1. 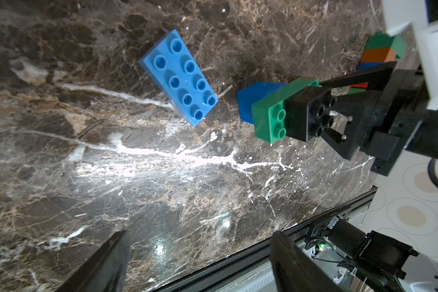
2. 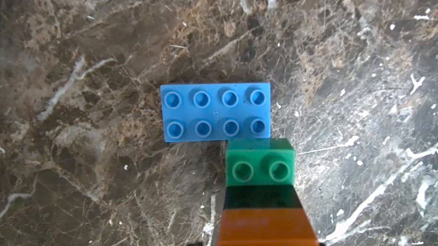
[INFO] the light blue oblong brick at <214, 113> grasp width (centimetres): 3.2
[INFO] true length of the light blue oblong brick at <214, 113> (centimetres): 6.3
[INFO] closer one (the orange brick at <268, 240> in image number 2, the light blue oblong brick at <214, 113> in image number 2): orange brick
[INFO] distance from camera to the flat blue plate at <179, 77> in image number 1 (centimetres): 13.4
